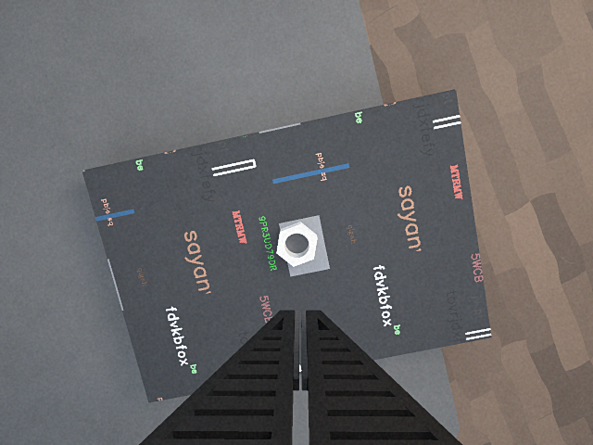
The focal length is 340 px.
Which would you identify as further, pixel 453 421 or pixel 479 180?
pixel 453 421

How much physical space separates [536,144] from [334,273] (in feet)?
0.46

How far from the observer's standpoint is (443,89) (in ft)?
0.63

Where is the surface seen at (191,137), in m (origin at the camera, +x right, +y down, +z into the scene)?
(-0.061, -0.049, 0.198)

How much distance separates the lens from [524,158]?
7.79 inches

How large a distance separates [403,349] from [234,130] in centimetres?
15.7

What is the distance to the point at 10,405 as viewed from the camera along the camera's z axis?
222 mm

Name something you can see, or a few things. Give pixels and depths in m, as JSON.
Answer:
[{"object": "book", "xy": [258, 185], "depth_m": 0.179}, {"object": "nut", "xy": [296, 256], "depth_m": 0.177}]

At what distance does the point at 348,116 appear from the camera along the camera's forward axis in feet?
0.57

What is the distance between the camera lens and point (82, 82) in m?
0.20

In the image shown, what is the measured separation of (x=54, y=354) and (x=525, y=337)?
0.30 metres

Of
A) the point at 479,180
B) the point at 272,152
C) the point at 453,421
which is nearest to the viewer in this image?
the point at 272,152

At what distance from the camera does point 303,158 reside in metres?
0.18

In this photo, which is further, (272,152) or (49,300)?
(49,300)

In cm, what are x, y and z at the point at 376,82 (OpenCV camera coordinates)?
(4.6, -7.9, 19.3)

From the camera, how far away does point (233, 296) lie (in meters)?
0.19

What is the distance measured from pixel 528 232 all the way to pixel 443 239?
0.07 m

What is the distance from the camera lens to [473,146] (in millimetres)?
197
